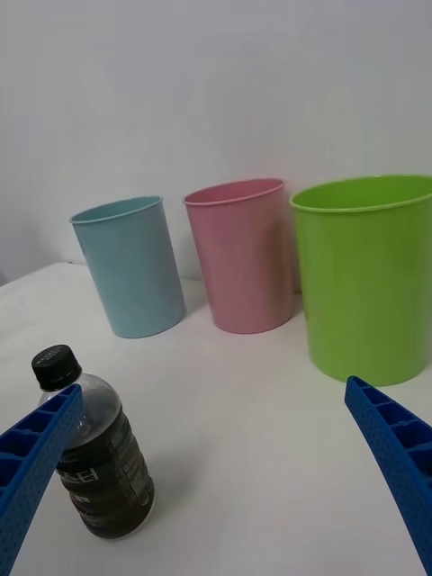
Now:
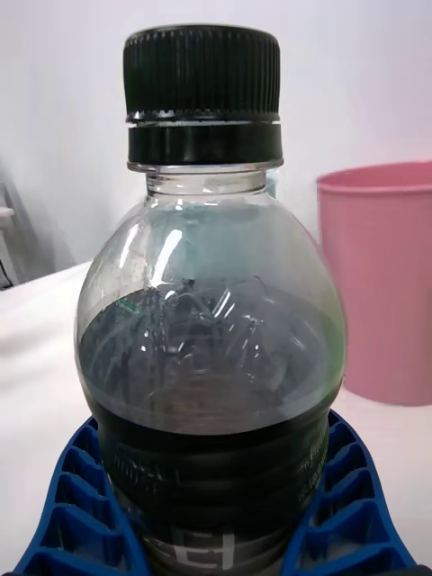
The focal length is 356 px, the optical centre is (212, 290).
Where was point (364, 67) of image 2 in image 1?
[211, 120]
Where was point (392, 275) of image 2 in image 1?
[229, 252]
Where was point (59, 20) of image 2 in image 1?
out of view
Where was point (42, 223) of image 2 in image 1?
out of view
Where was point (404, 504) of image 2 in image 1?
[244, 378]
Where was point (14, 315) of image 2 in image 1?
out of view
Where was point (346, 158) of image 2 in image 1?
[211, 178]
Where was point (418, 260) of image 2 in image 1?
[240, 241]
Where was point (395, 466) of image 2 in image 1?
[244, 363]
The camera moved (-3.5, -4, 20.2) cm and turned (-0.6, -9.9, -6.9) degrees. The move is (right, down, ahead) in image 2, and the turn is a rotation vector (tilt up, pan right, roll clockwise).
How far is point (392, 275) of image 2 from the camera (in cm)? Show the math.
Same point in image 1: (229, 252)
Lens distortion: small
Without the rotation = (229, 252) rotated by (0.6, 9.9, 6.9) degrees = (297, 253)
Disparity in x = 297 - 392 = -95 px
Pixels from centre = 297 - 212 = 85 px
Depth = (focal length * move right - pixels from centre * move ahead) / disparity = (356 * (-3.5) - 85 * 20.2) / (-95) = (-1246 - 1717) / (-95) = -2963 / (-95) = 31.2 cm
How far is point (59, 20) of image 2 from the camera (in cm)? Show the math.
Same point in image 1: out of view, so can't triangulate
Estimated depth ~ 84.1 cm
